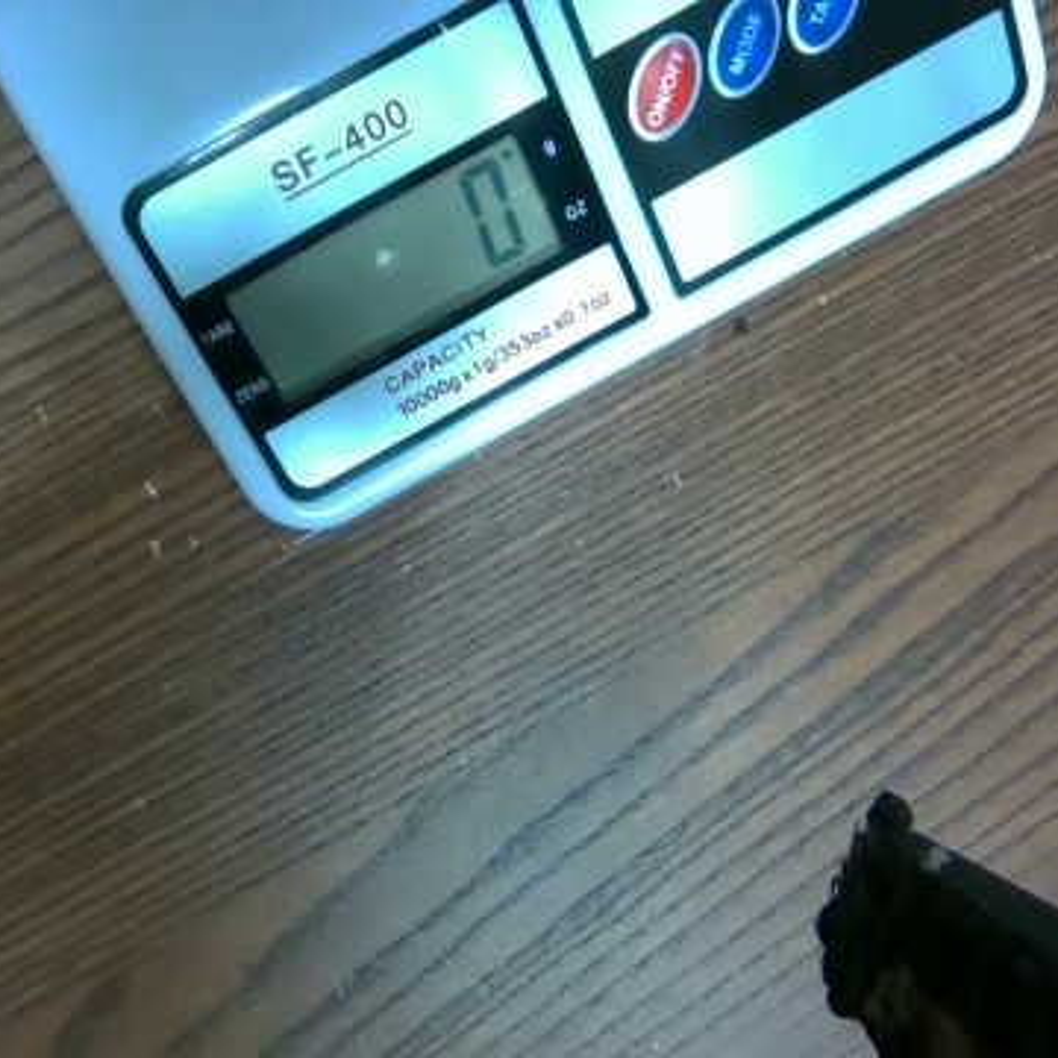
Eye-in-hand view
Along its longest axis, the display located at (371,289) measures 5 cm.
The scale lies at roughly 15 cm from the camera.
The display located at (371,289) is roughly 2 cm across.
